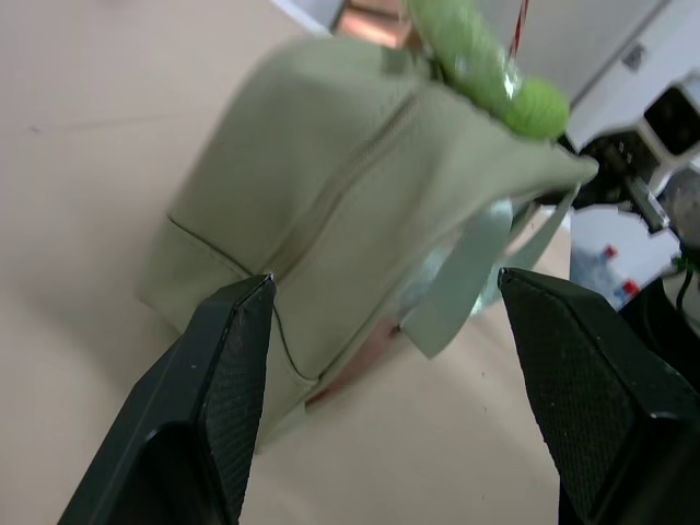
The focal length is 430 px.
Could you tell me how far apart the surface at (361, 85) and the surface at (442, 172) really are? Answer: 4 cm
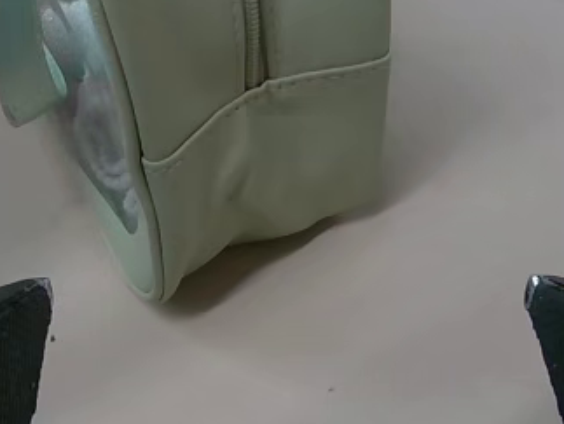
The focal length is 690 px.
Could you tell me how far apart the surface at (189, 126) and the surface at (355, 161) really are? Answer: 7 cm
